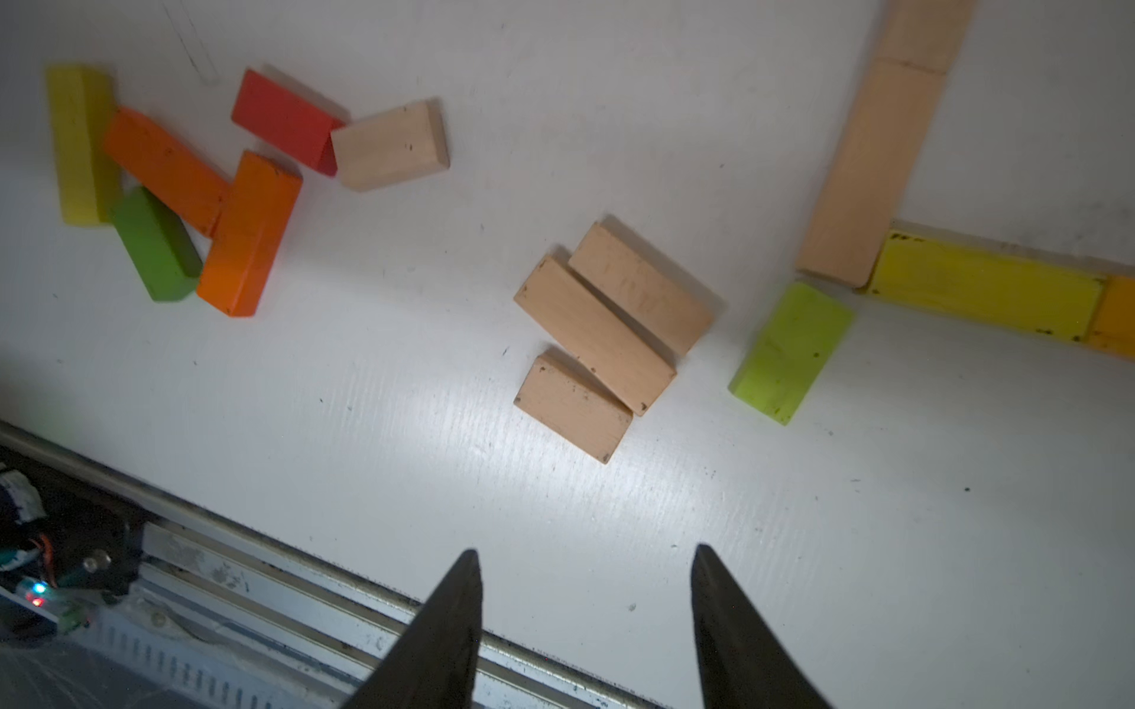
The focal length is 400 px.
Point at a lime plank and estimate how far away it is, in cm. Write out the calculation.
Position in the image: (791, 353)
Edge pixels: (760, 332), (821, 371)
Size in the image = √((821 − 760)² + (371 − 332)²) = 72 px
True size ≈ 3.3 cm
Distance from the camera = focal length × true size / size in the image = 400 × 3.3 / 72 = 18.3 cm
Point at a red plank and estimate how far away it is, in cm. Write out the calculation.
Position in the image: (285, 120)
Edge pixels: (276, 149), (305, 98)
Size in the image = √((305 − 276)² + (149 − 98)²) = 59 px
True size ≈ 3.2 cm
Distance from the camera = focal length × true size / size in the image = 400 × 3.2 / 59 = 21.7 cm
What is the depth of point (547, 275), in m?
0.21
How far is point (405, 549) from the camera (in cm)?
25.6
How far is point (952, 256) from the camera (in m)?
0.18
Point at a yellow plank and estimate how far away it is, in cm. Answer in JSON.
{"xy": [986, 289], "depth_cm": 18.0}
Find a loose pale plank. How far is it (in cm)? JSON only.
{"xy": [393, 145], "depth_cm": 22.1}
